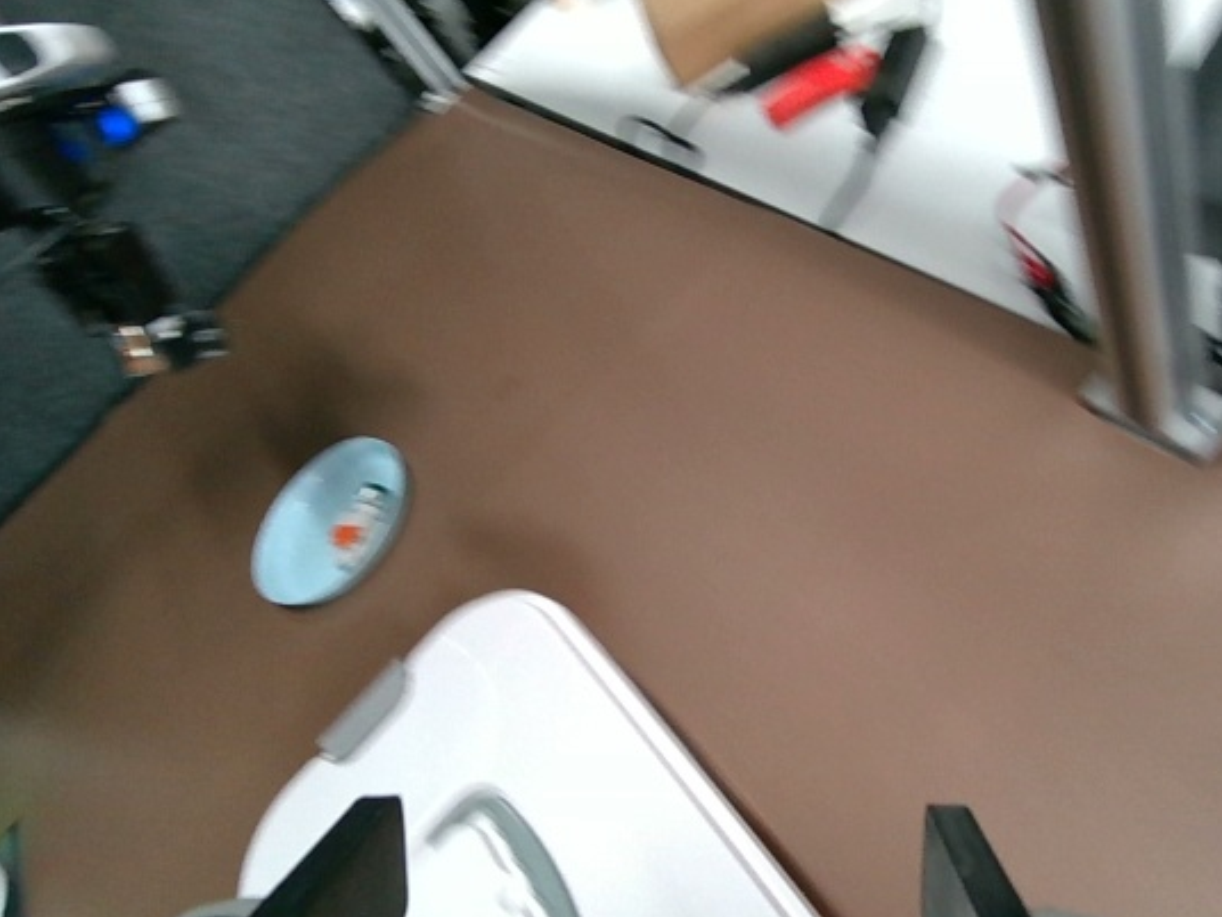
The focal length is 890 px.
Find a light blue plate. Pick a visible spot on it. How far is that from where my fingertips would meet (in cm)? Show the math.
Where the fingertips would meet: pixel (672, 823), depth ≈ 16.4 cm
Light blue plate: pixel (297, 566), depth ≈ 85.2 cm
Ahead = object depth - fingertip depth = 85.2 - 16.4 = 68.8 cm
Right of the fingertips ≈ -41.0 cm
Down from the fingertips ≈ 0.3 cm
Straight-line distance = sqrt(ahead^2 + right^2 + down^2) = sqrt(68.8^2 + (-41.0)^2 + 0.3^2) = 80.1 cm
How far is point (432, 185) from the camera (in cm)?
118.0
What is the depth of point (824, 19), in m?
0.92
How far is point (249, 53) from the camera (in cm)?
121.3
